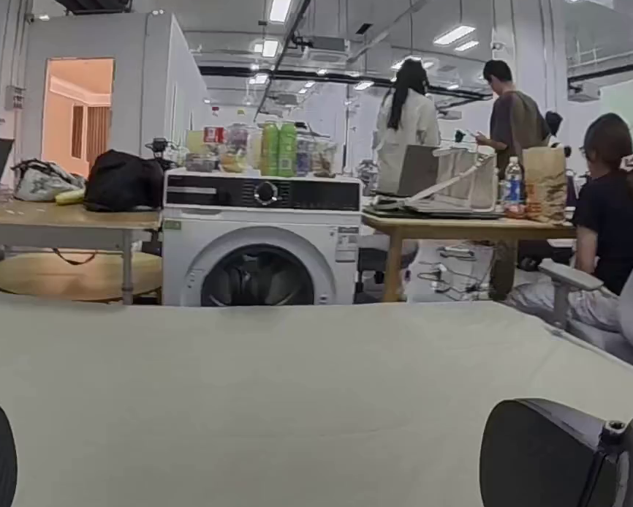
- Length of the straight line joining the surface at (57, 415) and the surface at (57, 330)?
- The distance separating the surface at (57, 415) and the surface at (57, 330) is roughly 290 mm.
- camera to the surface at (97, 300) distance pls
- The camera depth at the surface at (97, 300) is 1167 mm.
- Give me the depth of the surface at (250, 494).
- In camera coordinates, the surface at (250, 494) has a depth of 360 mm.
- What distance separates the surface at (518, 66) from the surface at (302, 78)?
- The vector from the surface at (518, 66) to the surface at (302, 78) has a length of 3953 mm.
